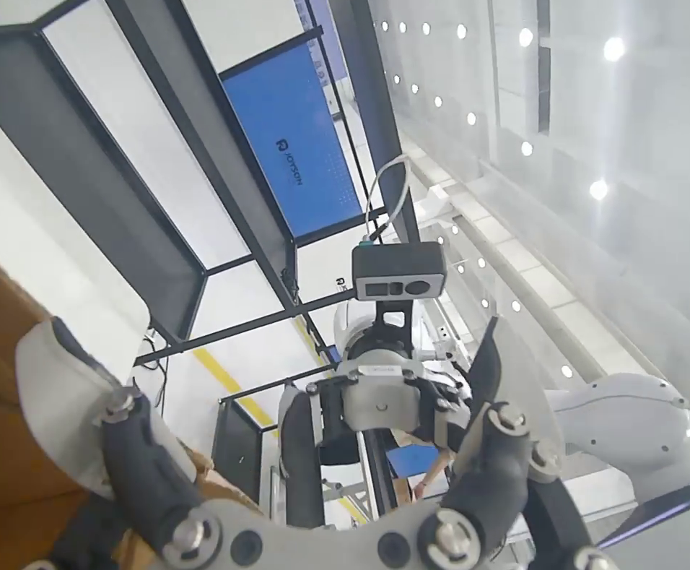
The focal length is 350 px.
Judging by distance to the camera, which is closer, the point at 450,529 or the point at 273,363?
the point at 450,529

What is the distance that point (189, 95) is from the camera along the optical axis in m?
0.651

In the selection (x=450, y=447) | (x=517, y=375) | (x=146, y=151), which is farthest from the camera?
(x=146, y=151)

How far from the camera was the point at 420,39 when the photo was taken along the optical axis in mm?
5437

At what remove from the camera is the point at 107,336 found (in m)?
0.446

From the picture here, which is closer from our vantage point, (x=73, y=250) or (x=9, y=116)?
(x=73, y=250)

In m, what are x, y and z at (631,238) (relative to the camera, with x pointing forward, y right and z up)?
(4.132, 3.363, 0.552)

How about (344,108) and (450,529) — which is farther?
(344,108)

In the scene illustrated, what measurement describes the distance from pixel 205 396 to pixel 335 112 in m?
2.188

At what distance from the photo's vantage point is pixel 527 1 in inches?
153.26

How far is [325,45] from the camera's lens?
92.73 inches

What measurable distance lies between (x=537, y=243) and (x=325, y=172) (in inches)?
153.02

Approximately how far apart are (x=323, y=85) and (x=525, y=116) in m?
3.370

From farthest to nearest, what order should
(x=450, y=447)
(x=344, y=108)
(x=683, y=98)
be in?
(x=683, y=98) → (x=344, y=108) → (x=450, y=447)

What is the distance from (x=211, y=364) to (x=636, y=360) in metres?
5.219

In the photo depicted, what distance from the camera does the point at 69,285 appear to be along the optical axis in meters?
0.409

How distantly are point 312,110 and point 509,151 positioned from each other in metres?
3.745

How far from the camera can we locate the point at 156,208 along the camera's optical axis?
1.021 meters

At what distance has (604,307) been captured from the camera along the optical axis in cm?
479.1

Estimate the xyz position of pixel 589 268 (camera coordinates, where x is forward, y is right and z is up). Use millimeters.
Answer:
(4810, 3321, 226)

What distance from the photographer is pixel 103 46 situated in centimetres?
195.1

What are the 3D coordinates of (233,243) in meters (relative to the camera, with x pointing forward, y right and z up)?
(2.898, -0.945, 0.355)

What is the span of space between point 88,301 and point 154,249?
58.5 centimetres
